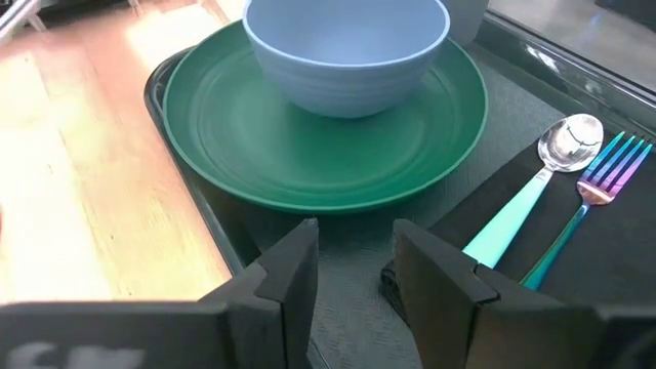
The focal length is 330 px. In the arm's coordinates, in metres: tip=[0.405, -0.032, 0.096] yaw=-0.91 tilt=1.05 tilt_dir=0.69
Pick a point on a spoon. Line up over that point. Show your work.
Spoon: pixel (570, 141)
Going straight down, the gripper lands at: (352, 327)
Offset right in the picture ≈ 0.167 m
Offset up in the picture ≈ 0.125 m
Picture right, in the arm's axes = (cos(yaw), sin(yaw)) = (cos(-0.91), sin(-0.91)) = (0.614, -0.790)
Picture up, in the arm's axes = (-sin(yaw), cos(yaw)) = (0.790, 0.614)
Move = offset right · picture right + offset up · picture up = 0.167 · (0.614, -0.790) + 0.125 · (0.790, 0.614) = (0.201, -0.055) m
Target = tip + move = (0.405, -0.032) + (0.201, -0.055) = (0.606, -0.087) m
Length of the move = √(0.201² + (-0.055)²) = 0.208 m
Lined up before the move (within 0.02 m)? 0.208 ≥ 0.02, so no
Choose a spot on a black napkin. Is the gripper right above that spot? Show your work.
Black napkin: pixel (602, 272)
Going straight down, the gripper lands at: (352, 327)
Offset right in the picture ≈ 0.156 m
Offset up in the picture ≈ 0.032 m
Picture right, in the arm's axes = (cos(yaw), sin(yaw)) = (cos(-0.91), sin(-0.91)) = (0.614, -0.790)
Picture up, in the arm's axes = (-sin(yaw), cos(yaw)) = (0.790, 0.614)
Move = offset right · picture right + offset up · picture up = 0.156 · (0.614, -0.790) + 0.032 · (0.790, 0.614) = (0.121, -0.104) m
Target = tip + move = (0.405, -0.032) + (0.121, -0.104) = (0.526, -0.136) m
Length of the move = √(0.121² + (-0.104)²) = 0.160 m
Lined up (within 0.02 m)? 0.160 ≥ 0.02, so no
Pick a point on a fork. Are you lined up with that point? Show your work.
Fork: pixel (598, 191)
Going straight down, the gripper lands at: (352, 327)
Offset right in the picture ≈ 0.181 m
Offset up in the picture ≈ 0.091 m
Picture right, in the arm's axes = (cos(yaw), sin(yaw)) = (cos(-0.91), sin(-0.91)) = (0.614, -0.790)
Picture up, in the arm's axes = (-sin(yaw), cos(yaw)) = (0.790, 0.614)
Move = offset right · picture right + offset up · picture up = 0.181 · (0.614, -0.790) + 0.091 · (0.790, 0.614) = (0.183, -0.087) m
Target = tip + move = (0.405, -0.032) + (0.183, -0.087) = (0.588, -0.119) m
Length of the move = √(0.183² + (-0.087)²) = 0.203 m
Lined up (within 0.02 m)? 0.203 ≥ 0.02, so no
